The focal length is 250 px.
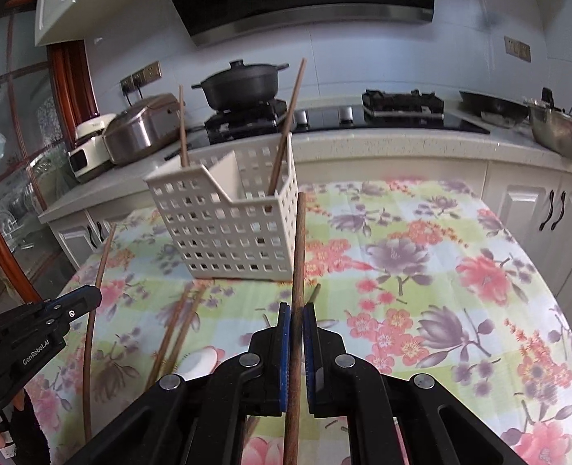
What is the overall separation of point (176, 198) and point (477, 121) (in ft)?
2.65

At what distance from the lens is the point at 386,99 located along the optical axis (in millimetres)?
568

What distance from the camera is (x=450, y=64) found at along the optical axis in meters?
0.70

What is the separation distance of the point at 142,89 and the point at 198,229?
1153 mm

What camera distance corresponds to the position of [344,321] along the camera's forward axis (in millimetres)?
229

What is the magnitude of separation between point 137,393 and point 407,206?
17.82 inches

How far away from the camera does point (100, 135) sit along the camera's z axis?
2.601ft

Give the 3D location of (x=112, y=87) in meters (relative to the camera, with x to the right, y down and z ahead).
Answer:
(-0.916, -0.782, 0.943)

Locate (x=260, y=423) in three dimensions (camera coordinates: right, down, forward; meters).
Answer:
(-0.022, 0.149, 0.156)

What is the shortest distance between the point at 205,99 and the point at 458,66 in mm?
1101

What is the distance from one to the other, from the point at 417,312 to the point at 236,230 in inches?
7.93

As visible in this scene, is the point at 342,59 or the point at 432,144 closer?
the point at 432,144

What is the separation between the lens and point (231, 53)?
844 millimetres

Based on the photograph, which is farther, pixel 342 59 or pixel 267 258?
pixel 342 59

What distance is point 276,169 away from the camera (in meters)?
0.26

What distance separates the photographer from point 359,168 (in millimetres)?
468

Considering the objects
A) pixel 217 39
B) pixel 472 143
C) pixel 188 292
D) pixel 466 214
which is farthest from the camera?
pixel 217 39

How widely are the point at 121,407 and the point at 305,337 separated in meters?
0.23

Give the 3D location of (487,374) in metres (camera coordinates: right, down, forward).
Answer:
(0.174, 0.119, 0.140)

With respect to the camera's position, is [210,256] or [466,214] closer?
[210,256]

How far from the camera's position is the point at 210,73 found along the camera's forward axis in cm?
90.1

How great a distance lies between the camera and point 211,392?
0.199 feet

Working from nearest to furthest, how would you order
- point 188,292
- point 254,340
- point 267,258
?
point 254,340 → point 267,258 → point 188,292
